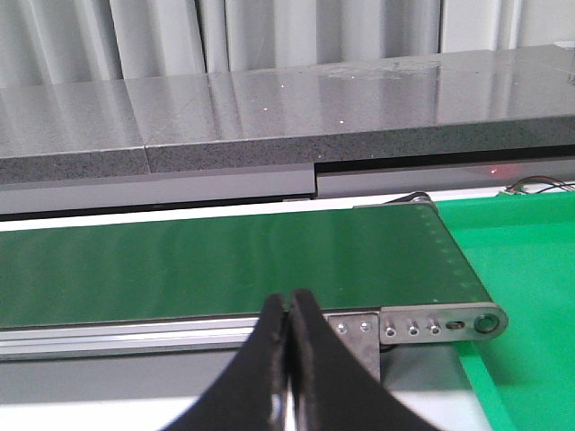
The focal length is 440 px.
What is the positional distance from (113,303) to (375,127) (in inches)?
15.52

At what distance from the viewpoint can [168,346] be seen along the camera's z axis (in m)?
0.310

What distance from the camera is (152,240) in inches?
15.88

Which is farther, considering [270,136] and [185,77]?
[185,77]

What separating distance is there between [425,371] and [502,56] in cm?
89.2

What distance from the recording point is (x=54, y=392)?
34.6 centimetres

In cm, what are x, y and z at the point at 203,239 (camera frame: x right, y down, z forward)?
(-7.3, 3.1, 39.8)

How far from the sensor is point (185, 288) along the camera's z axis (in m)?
0.333

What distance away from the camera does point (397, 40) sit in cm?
117.5

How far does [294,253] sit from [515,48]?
102.2 cm

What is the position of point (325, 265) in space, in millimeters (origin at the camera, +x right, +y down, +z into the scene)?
(32, 47, 346)

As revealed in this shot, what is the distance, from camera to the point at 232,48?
1151 millimetres

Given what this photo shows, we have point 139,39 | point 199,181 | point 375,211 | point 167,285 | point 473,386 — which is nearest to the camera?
point 473,386

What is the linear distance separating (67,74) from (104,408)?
3.662 feet

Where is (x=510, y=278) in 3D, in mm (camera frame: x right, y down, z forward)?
(212, 69, 418)

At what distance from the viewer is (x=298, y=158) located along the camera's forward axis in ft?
1.925

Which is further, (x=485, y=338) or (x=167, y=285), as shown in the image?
(x=167, y=285)

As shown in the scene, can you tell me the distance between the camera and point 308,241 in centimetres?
38.0

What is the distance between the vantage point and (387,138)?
571mm

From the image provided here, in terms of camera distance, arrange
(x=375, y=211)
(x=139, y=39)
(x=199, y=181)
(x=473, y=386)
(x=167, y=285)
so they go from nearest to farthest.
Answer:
1. (x=473, y=386)
2. (x=167, y=285)
3. (x=375, y=211)
4. (x=199, y=181)
5. (x=139, y=39)

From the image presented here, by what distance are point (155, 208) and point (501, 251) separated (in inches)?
17.79

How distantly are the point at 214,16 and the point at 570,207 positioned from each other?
3.054ft

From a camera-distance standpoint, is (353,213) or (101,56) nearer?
(353,213)
